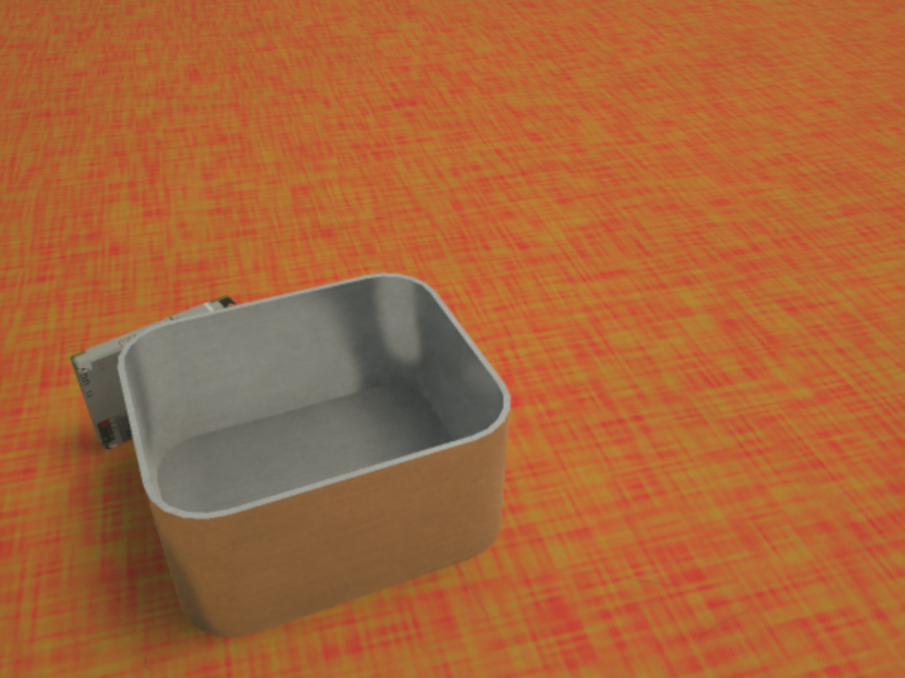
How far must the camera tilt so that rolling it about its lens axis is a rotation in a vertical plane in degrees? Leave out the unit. 38
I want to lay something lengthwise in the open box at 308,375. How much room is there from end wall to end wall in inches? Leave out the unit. 3.8
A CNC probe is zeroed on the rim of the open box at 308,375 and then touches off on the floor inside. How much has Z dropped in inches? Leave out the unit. 1.9
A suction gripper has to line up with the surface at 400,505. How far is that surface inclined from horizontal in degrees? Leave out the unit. 90
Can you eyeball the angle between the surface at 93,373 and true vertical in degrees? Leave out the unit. 0
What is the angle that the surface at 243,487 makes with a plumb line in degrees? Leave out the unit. 90
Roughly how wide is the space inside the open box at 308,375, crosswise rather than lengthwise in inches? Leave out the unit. 3.2
